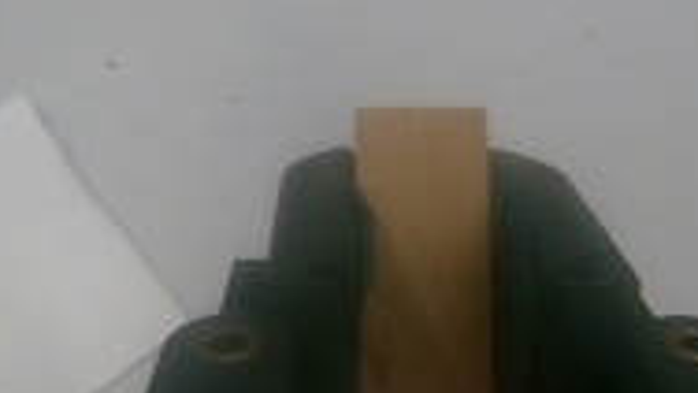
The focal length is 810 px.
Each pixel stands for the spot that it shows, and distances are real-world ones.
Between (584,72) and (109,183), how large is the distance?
0.562 ft

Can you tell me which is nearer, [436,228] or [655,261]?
[436,228]

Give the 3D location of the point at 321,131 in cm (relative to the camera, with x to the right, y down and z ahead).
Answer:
(-0.9, -2.2, 27.3)

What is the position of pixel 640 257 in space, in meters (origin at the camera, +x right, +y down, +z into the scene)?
(0.093, 0.020, 0.256)

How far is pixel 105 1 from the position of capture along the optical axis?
29.8 cm

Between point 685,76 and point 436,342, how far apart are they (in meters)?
0.24

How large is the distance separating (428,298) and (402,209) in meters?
0.01

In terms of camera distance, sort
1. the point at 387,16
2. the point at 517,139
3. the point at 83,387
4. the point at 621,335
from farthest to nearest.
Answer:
the point at 387,16 > the point at 517,139 > the point at 83,387 > the point at 621,335

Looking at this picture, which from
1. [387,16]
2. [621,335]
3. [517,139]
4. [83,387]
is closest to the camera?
[621,335]

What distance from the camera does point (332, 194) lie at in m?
0.10

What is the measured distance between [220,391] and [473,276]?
40 millimetres

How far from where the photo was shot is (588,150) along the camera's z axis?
0.907 ft

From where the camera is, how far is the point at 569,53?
29.9 centimetres

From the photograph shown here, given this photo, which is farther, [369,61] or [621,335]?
[369,61]

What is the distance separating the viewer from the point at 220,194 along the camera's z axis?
0.26 metres

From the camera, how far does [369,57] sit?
0.955 feet

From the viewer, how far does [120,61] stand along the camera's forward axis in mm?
284

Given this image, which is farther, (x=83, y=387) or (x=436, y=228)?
(x=83, y=387)

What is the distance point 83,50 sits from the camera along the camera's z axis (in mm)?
285

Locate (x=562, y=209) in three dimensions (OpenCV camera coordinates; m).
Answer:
(0.025, 0.002, 0.093)

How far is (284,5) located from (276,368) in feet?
0.82

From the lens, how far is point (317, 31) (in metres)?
0.30

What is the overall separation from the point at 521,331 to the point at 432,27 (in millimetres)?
231
